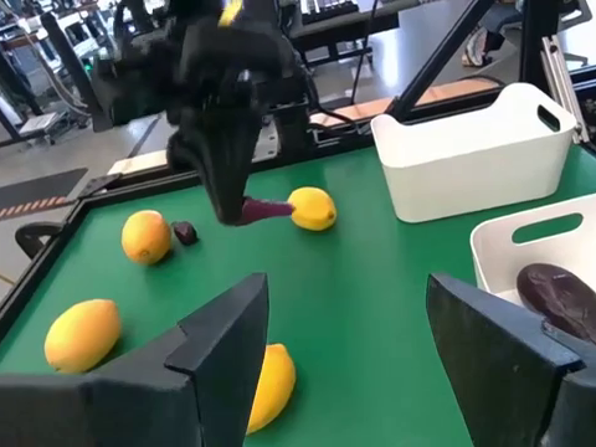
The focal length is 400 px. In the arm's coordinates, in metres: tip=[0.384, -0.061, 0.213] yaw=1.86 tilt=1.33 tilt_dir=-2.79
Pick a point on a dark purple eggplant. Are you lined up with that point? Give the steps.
Dark purple eggplant: at (553, 291)
Going straight down, the gripper lands: below the image
Gap right in the image: about 0.132 m
Gap up in the image: about 0.139 m
Image right, in the arm's axes = (cos(yaw), sin(yaw)) = (cos(1.86), sin(1.86)) = (-0.285, 0.958)
Image up, in the arm's axes = (-sin(yaw), cos(yaw)) = (-0.958, -0.285)
Move = gap right * image right + gap up * image up = 0.132 * (-0.285, 0.958) + 0.139 * (-0.958, -0.285) = (-0.171, 0.087) m
New position = tip + move = (0.384, -0.061) + (-0.171, 0.087) = (0.213, 0.026) m
Length of the move = sqrt((-0.171)^2 + 0.087^2) = 0.192 m
Lined up (within 0.02 m)? 0.192 >= 0.02, so no
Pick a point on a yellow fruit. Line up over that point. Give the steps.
Yellow fruit: at (83, 333)
Going straight down, the gripper lands: below the image
Gap right in the image: about -0.270 m
Gap up in the image: about 0.173 m
Image right, in the arm's axes = (cos(yaw), sin(yaw)) = (cos(1.86), sin(1.86)) = (-0.285, 0.958)
Image up, in the arm's axes = (-sin(yaw), cos(yaw)) = (-0.958, -0.285)
Move = gap right * image right + gap up * image up = -0.270 * (-0.285, 0.958) + 0.173 * (-0.958, -0.285) = (-0.089, -0.308) m
New position = tip + move = (0.384, -0.061) + (-0.089, -0.308) = (0.295, -0.369) m
Length of the move = sqrt((-0.089)^2 + (-0.308)^2) = 0.321 m
Lined up to begin with (within 0.02 m)? 0.321 >= 0.02, so no
